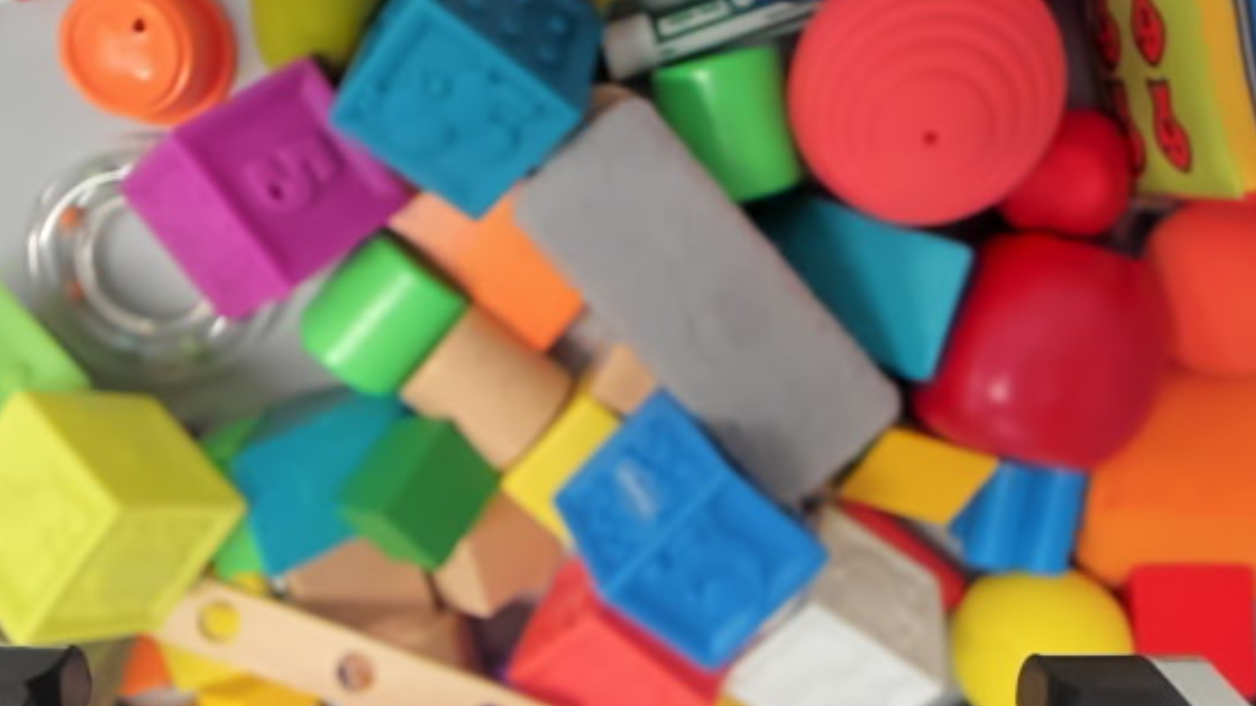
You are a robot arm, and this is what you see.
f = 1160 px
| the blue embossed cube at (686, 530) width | 7.4 cm |
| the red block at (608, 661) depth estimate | 38.4 cm |
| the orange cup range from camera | 35.9 cm |
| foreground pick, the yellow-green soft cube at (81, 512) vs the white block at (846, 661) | The yellow-green soft cube |
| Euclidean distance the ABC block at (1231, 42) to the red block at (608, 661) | 26.5 cm |
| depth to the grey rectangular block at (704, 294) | 34.0 cm |
